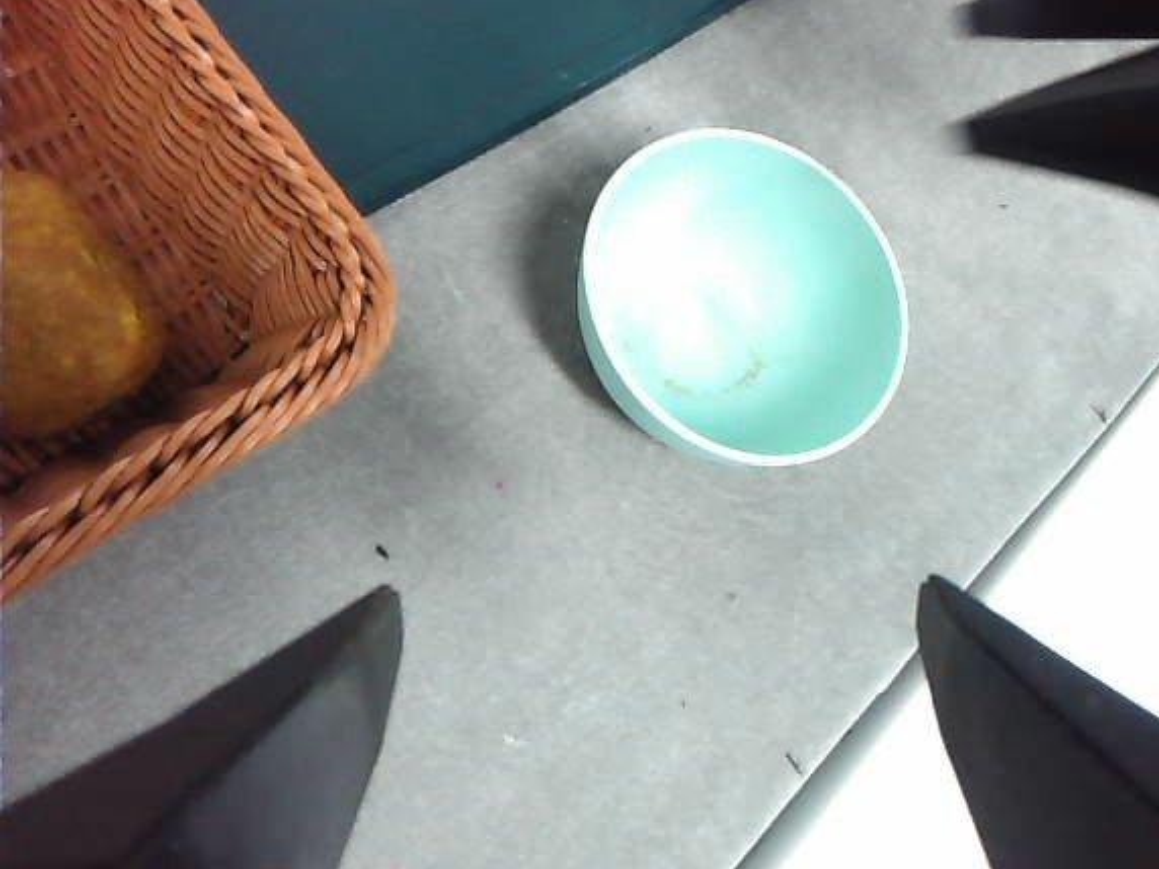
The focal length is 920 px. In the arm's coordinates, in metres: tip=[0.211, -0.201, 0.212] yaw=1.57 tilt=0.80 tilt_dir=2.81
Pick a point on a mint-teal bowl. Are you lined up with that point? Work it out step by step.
Mint-teal bowl: pixel (740, 292)
Spot straight below the gripper: (476, 700)
Error right in the picture ≈ 0.094 m
Error up in the picture ≈ 0.158 m
Picture right, in the arm's axes = (cos(yaw), sin(yaw)) = (cos(1.57), sin(1.57)) = (0.001, 1.000)
Picture up, in the arm's axes = (-sin(yaw), cos(yaw)) = (-1.000, 0.001)
Move = error right · picture right + error up · picture up = 0.094 · (0.001, 1.000) + 0.158 · (-1.000, 0.001) = (-0.158, 0.094) m
New position = tip + move = (0.211, -0.201) + (-0.158, 0.094) = (0.053, -0.107) m
Length of the move = √((-0.158)² + 0.094²) = 0.184 m
Lined up (within 0.02 m)? 0.184 ≥ 0.02, so no
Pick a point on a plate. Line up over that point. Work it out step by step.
Plate: pixel (469, 21)
Spot straight below the gripper: (476, 700)
Error right in the picture ≈ -0.024 m
Error up in the picture ≈ 0.248 m
Picture right, in the arm's axes = (cos(yaw), sin(yaw)) = (cos(1.57), sin(1.57)) = (0.001, 1.000)
Picture up, in the arm's axes = (-sin(yaw), cos(yaw)) = (-1.000, 0.001)
Move = error right · picture right + error up · picture up = -0.024 · (0.001, 1.000) + 0.248 · (-1.000, 0.001) = (-0.248, -0.024) m
New position = tip + move = (0.211, -0.201) + (-0.248, -0.024) = (-0.037, -0.225) m
Length of the move = √((-0.248)² + (-0.024)²) = 0.249 m
Lined up before moving (within 0.02 m)? 0.249 ≥ 0.02, so no
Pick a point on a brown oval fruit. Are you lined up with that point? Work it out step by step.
Brown oval fruit: pixel (59, 304)
Spot straight below the gripper: (476, 700)
Error right in the picture ≈ -0.118 m
Error up in the picture ≈ 0.088 m
Picture right, in the arm's axes = (cos(yaw), sin(yaw)) = (cos(1.57), sin(1.57)) = (0.001, 1.000)
Picture up, in the arm's axes = (-sin(yaw), cos(yaw)) = (-1.000, 0.001)
Move = error right · picture right + error up · picture up = -0.118 · (0.001, 1.000) + 0.088 · (-1.000, 0.001) = (-0.088, -0.118) m
New position = tip + move = (0.211, -0.201) + (-0.088, -0.118) = (0.123, -0.319) m
Length of the move = √((-0.088)² + (-0.118)²) = 0.147 m
Lined up (within 0.02 m)? 0.147 ≥ 0.02, so no
